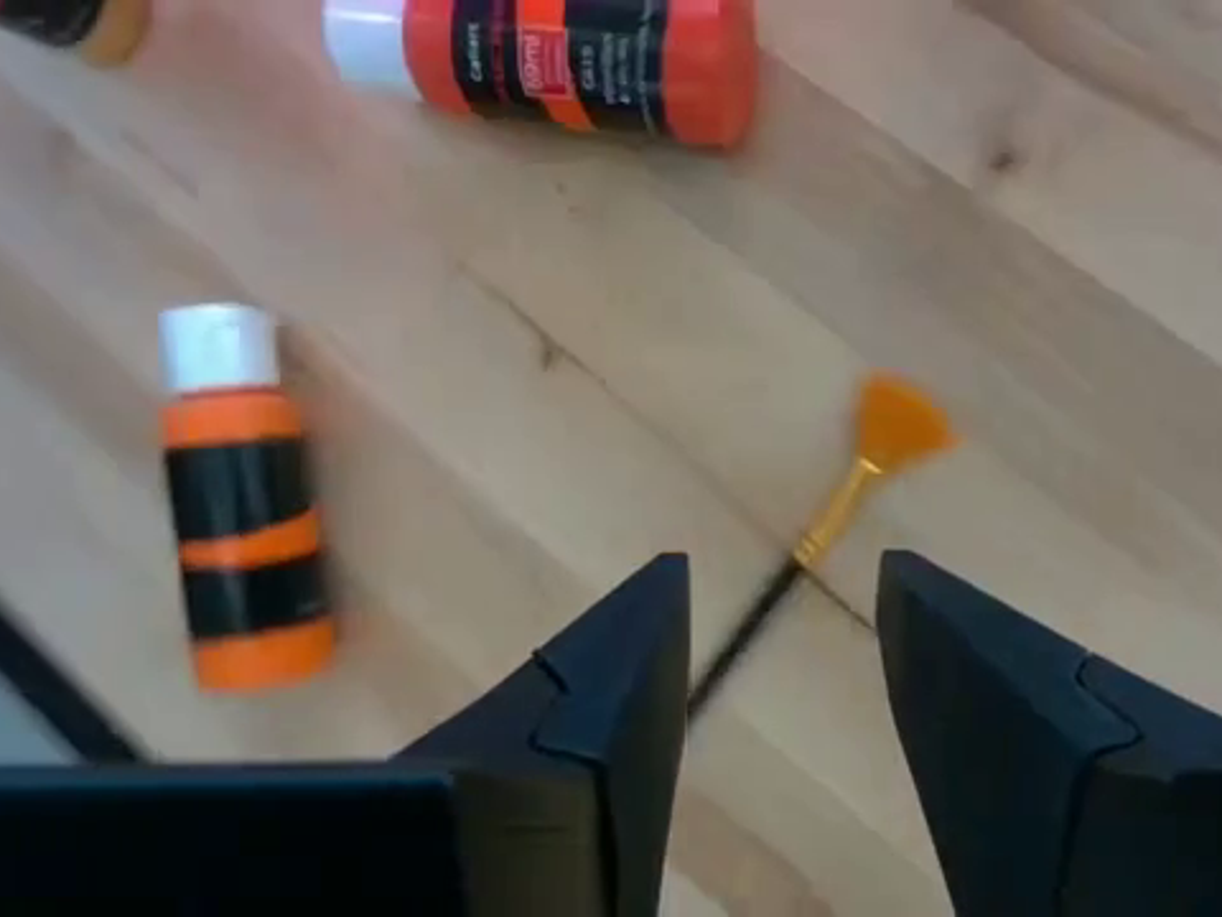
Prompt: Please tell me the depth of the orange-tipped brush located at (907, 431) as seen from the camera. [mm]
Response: The camera is 193 mm from the orange-tipped brush located at (907, 431).

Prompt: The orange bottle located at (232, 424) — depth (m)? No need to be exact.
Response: It's 0.21 m away.

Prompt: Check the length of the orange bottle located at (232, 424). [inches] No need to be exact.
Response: Around 4 in long.

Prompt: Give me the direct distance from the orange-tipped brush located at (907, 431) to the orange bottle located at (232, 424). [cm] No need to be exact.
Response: approx 17 cm

